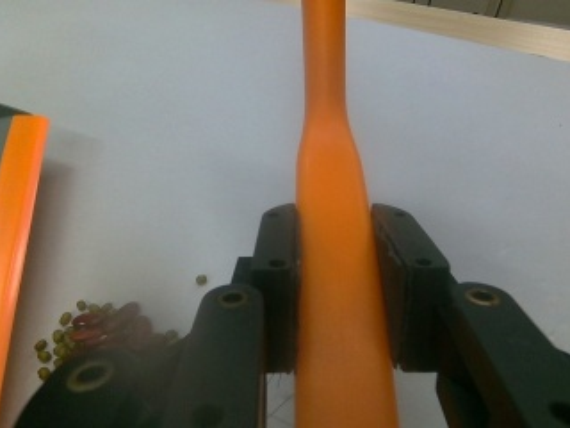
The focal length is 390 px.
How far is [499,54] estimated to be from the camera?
0.291 meters

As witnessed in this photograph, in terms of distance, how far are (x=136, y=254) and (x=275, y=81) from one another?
163mm

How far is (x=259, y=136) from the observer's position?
0.244 m

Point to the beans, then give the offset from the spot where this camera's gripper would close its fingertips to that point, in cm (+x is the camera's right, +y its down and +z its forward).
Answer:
(89, 321), offset (-9.6, 3.8, 5.4)

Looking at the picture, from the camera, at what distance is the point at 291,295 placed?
0.259ft

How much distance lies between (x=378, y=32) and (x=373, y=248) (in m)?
0.285

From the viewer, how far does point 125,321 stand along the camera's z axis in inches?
6.55

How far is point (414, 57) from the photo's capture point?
0.964ft

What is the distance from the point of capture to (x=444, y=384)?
0.236 ft

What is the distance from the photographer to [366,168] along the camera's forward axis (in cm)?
21.9

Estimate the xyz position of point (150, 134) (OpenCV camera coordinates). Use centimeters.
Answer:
(-8.6, -5.1, 25.2)

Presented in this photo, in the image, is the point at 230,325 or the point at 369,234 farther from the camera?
the point at 369,234

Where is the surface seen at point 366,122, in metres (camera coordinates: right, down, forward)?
(0.052, -0.059, 0.246)

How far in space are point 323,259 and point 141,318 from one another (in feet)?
0.361

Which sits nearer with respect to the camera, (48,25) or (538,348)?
(538,348)

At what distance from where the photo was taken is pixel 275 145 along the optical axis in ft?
0.777

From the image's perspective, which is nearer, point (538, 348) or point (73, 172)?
point (538, 348)

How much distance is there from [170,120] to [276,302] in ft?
0.698

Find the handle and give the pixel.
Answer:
[332,222]
